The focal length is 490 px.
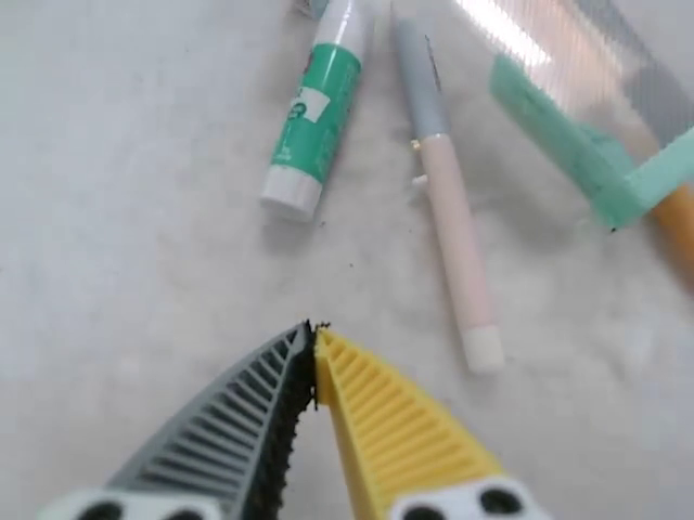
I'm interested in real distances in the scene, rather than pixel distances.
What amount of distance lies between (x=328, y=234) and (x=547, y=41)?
106mm

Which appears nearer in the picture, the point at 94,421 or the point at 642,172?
the point at 642,172

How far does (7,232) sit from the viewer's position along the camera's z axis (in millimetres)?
185

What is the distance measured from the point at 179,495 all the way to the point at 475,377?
4.02 inches

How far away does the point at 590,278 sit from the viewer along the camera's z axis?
0.158 meters

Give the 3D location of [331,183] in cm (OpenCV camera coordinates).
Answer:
(-0.6, -2.8, 17.9)

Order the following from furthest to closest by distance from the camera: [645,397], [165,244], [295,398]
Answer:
[165,244]
[645,397]
[295,398]

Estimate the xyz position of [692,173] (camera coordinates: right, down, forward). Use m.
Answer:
(0.092, -0.023, 0.131)

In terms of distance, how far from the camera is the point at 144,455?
85 mm

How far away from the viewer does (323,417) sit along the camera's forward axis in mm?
154

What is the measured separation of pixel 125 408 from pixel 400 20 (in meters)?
0.176

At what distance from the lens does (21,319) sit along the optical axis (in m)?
0.175

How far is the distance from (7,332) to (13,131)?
8.2cm

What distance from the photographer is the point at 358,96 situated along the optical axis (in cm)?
18.9

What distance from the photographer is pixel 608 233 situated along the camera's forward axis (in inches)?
6.34

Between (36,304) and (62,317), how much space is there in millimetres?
12

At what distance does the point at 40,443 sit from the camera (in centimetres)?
16.2

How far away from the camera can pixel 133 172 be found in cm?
18.8

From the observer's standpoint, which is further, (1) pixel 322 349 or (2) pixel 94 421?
(2) pixel 94 421

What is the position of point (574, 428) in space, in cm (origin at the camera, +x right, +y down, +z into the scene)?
(6.7, 5.0, 14.5)

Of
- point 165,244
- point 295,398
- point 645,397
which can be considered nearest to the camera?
point 295,398

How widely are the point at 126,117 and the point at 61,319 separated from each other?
8.2 cm
